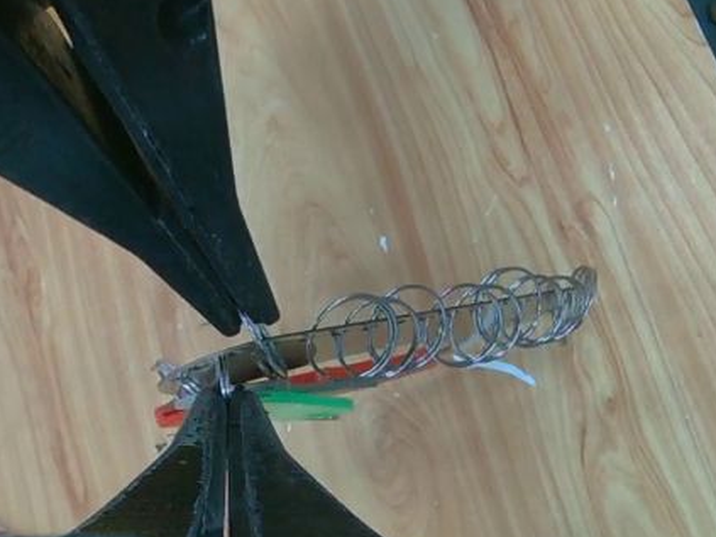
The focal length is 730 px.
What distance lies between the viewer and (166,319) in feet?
1.248

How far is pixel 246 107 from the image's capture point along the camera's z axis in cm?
37.1

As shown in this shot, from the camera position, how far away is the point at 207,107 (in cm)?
11.1

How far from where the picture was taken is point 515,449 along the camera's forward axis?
29.9 cm

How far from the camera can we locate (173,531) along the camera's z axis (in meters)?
0.076

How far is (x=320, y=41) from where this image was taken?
0.357 metres

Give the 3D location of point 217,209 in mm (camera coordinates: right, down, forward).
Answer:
(-25, -10, 126)

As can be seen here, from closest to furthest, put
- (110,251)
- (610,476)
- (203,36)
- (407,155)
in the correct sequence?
(203,36), (610,476), (407,155), (110,251)

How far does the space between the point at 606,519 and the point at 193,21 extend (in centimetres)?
25.0

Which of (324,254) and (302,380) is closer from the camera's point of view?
(302,380)

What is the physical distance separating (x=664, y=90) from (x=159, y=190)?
0.227 meters

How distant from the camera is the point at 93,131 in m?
0.104

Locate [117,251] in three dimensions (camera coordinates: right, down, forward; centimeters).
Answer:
(-13.6, -1.0, 40.0)

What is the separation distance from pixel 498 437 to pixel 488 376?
2.5 cm

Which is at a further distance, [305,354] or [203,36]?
[305,354]

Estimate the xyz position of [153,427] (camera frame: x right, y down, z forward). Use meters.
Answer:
(-0.110, 0.085, 0.377)

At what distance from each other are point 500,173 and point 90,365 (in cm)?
24.5

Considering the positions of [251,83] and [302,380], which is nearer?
[302,380]

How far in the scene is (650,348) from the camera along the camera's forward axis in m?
0.284

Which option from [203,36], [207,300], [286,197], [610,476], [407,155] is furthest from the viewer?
[286,197]

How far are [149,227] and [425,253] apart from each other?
21.0 centimetres

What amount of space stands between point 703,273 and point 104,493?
1.015ft

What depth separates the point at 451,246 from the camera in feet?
1.045
